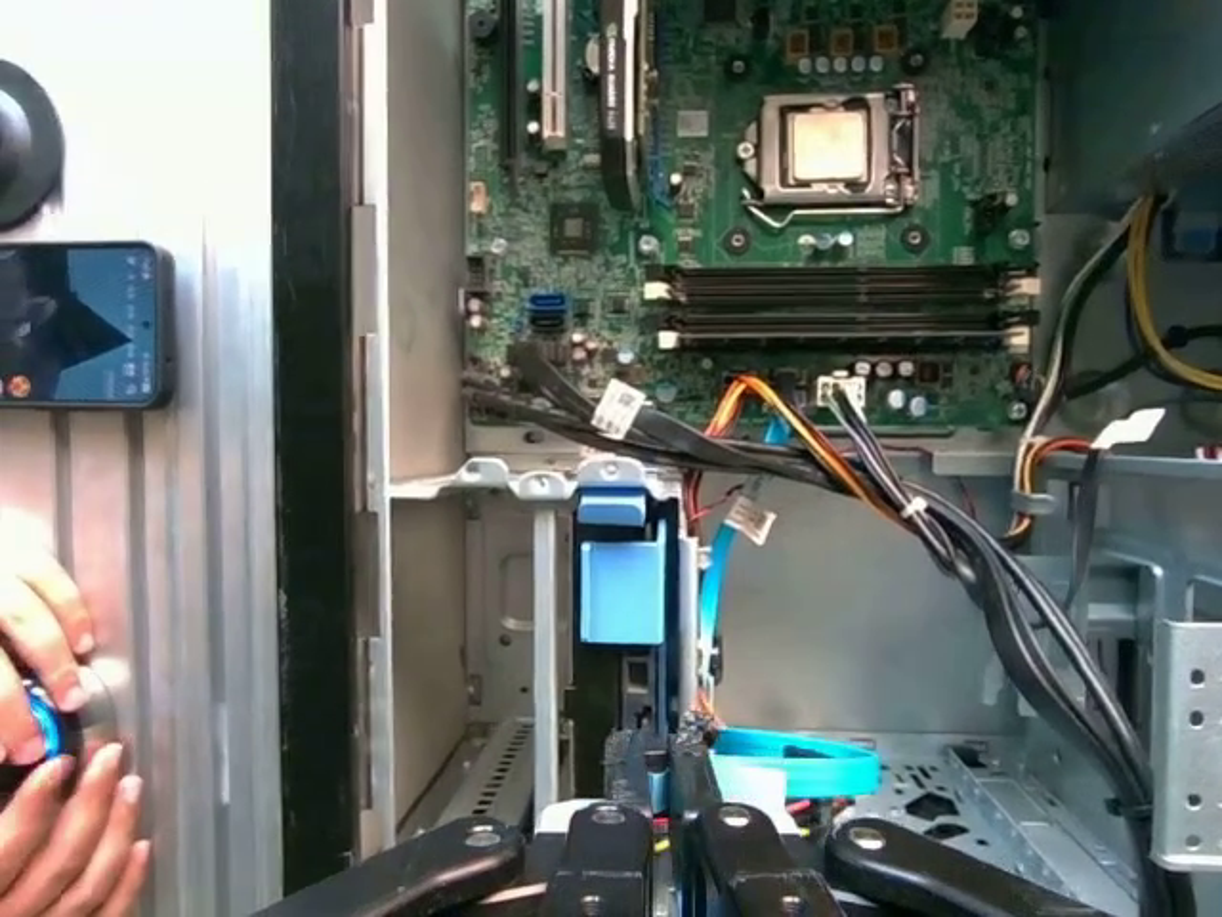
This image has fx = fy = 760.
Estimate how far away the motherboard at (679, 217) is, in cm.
32.6
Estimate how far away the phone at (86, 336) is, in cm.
36.1
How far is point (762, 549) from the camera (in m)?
0.349
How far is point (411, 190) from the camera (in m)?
0.266
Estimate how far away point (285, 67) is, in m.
0.179
